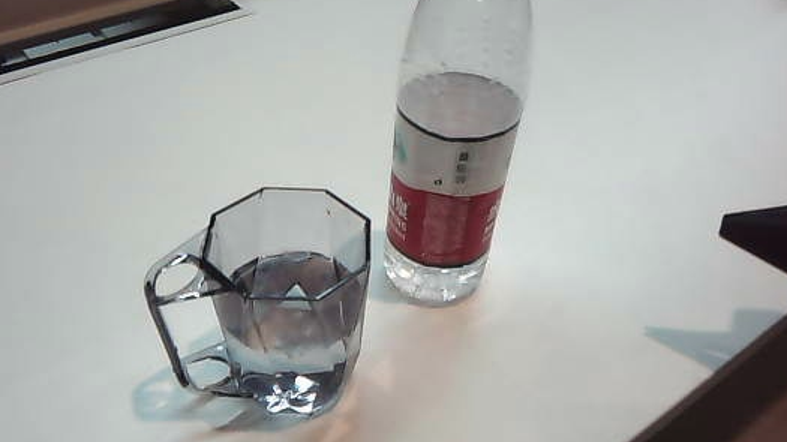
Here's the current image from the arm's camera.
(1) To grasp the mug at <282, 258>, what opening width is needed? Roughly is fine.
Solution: approx. 10 cm
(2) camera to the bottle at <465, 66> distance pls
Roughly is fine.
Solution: approx. 32 cm
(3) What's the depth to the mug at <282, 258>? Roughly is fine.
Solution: approx. 36 cm
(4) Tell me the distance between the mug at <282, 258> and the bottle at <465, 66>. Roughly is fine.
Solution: approx. 13 cm
